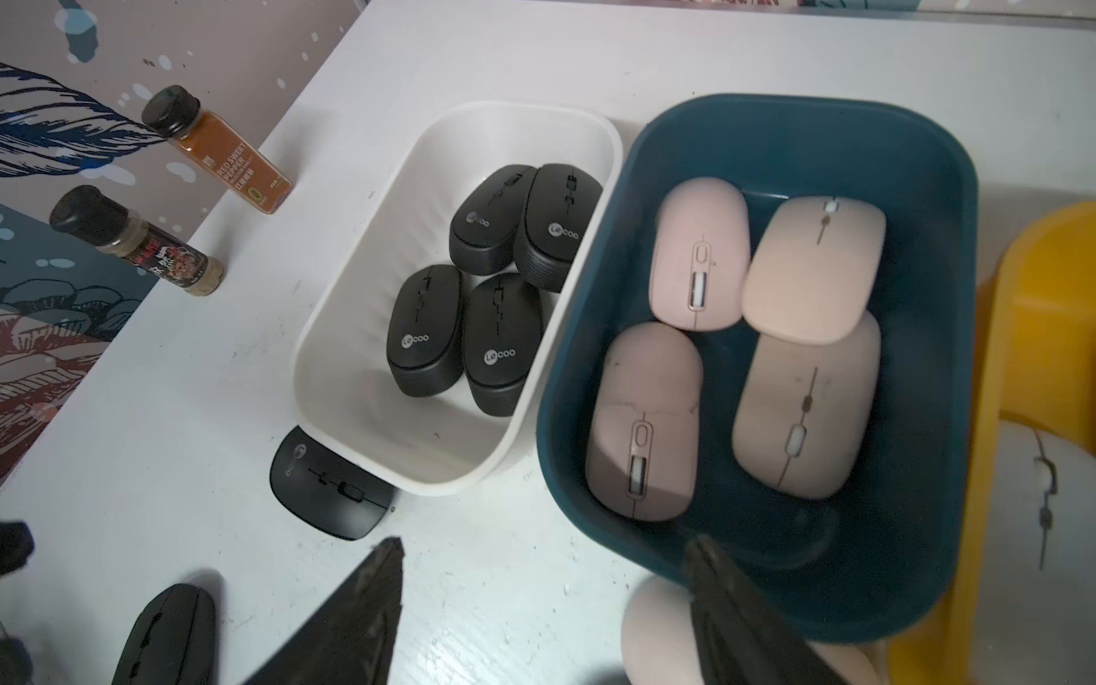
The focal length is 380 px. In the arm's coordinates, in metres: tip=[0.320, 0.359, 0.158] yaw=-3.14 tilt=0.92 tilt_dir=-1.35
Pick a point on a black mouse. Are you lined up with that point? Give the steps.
Black mouse: at (565, 191)
Spot straight below the gripper: (594, 543)
Offset right in the picture ≈ -0.015 m
Offset up in the picture ≈ 0.205 m
Picture right, in the arm's axes = (cos(yaw), sin(yaw)) = (cos(-3.14), sin(-3.14)) = (-1.000, -0.002)
Picture up, in the arm's axes = (-sin(yaw), cos(yaw)) = (0.002, -1.000)
Move = offset right × picture right + offset up × picture up = -0.015 × (-1.000, -0.002) + 0.205 × (0.002, -1.000) = (0.015, -0.205) m
Goal = tip + move = (0.320, 0.359) + (0.015, -0.205) = (0.335, 0.154) m
Length of the move = √(0.015² + (-0.205)²) = 0.206 m
Lined up (within 0.02 m)? 0.206 ≥ 0.02, so no
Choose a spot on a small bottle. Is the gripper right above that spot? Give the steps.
Small bottle: at (173, 115)
Spot straight below the gripper: (594, 543)
Offset right in the picture ≈ -0.328 m
Offset up in the picture ≈ 0.290 m
Picture right, in the arm's axes = (cos(yaw), sin(yaw)) = (cos(-3.14), sin(-3.14)) = (-1.000, -0.002)
Picture up, in the arm's axes = (-sin(yaw), cos(yaw)) = (0.002, -1.000)
Move = offset right × picture right + offset up × picture up = -0.328 × (-1.000, -0.002) + 0.290 × (0.002, -1.000) = (0.329, -0.289) m
Goal = tip + move = (0.320, 0.359) + (0.329, -0.289) = (0.649, 0.070) m
Length of the move = √(0.329² + (-0.289)²) = 0.438 m
Lined up (within 0.02 m)? 0.438 ≥ 0.02, so no
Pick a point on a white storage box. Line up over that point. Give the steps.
White storage box: at (428, 443)
Spot straight below the gripper: (594, 543)
Offset right in the picture ≈ -0.124 m
Offset up in the picture ≈ 0.053 m
Picture right, in the arm's axes = (cos(yaw), sin(yaw)) = (cos(-3.14), sin(-3.14)) = (-1.000, -0.002)
Picture up, in the arm's axes = (-sin(yaw), cos(yaw)) = (0.002, -1.000)
Move = offset right × picture right + offset up × picture up = -0.124 × (-1.000, -0.002) + 0.053 × (0.002, -1.000) = (0.124, -0.053) m
Goal = tip + move = (0.320, 0.359) + (0.124, -0.053) = (0.444, 0.306) m
Length of the move = √(0.124² + (-0.053)²) = 0.135 m
Lined up before the move (within 0.02 m)? 0.135 ≥ 0.02, so no
